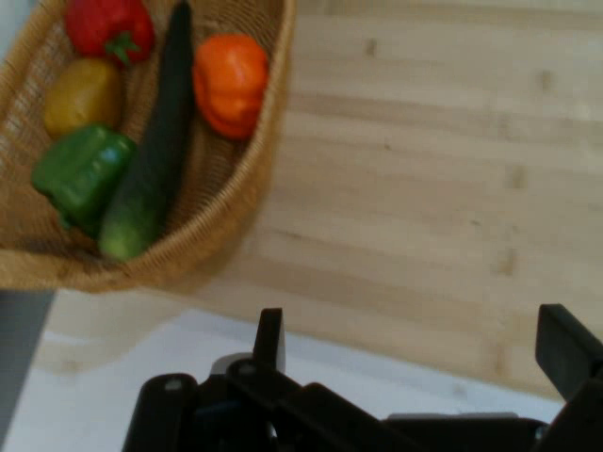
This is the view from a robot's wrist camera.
Estimate the camera's range to the cutting board @ (424, 188). Report lengths in mm.
451 millimetres
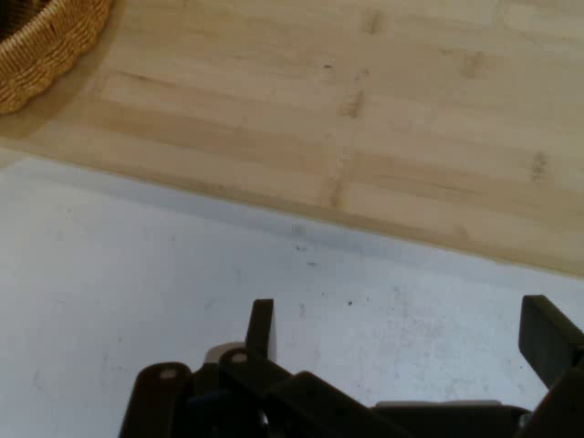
Estimate the camera's range to the basket @ (45, 45). Report lengths in mm.
356 millimetres
